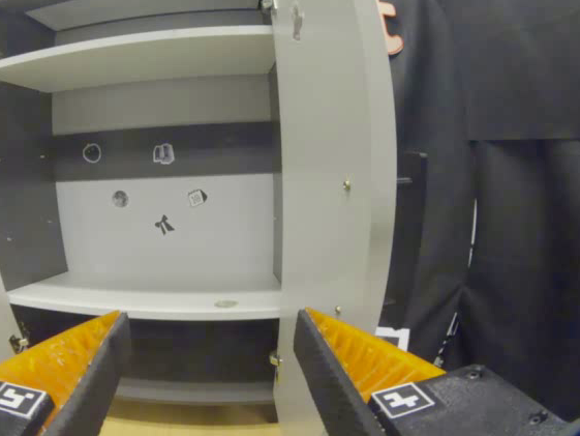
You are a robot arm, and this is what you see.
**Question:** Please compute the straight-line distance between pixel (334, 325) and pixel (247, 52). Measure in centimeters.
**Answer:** 48.5

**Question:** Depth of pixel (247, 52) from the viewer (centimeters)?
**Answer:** 46.7

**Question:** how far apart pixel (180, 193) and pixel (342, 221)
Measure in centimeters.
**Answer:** 57.2

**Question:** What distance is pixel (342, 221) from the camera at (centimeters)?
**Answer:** 20.6

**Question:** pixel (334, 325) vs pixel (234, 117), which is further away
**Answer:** pixel (234, 117)

